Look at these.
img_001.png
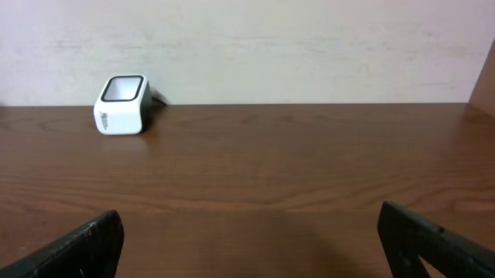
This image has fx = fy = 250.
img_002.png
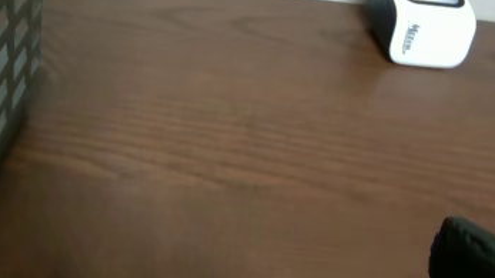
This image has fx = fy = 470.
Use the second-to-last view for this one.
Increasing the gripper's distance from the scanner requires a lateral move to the right.
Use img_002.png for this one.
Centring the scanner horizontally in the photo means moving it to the left.
